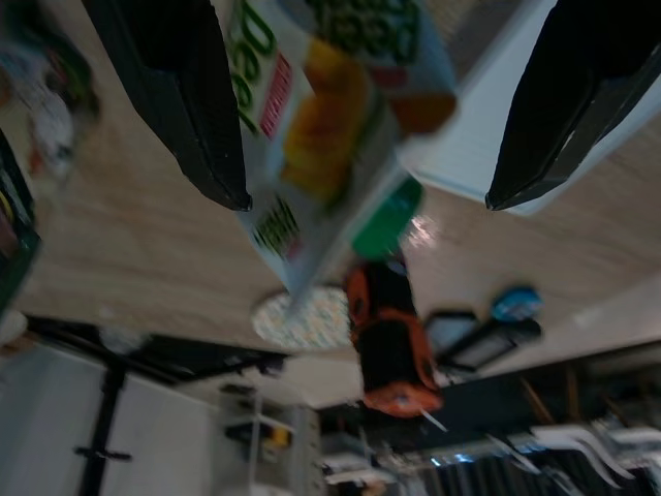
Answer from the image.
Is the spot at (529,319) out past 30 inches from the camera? No
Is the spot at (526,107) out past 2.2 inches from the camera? Yes
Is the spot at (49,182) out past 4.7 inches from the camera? Yes
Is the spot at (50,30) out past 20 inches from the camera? No
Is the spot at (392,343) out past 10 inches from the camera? Yes
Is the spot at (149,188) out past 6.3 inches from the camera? Yes
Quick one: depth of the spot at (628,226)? 17.9 inches or so.
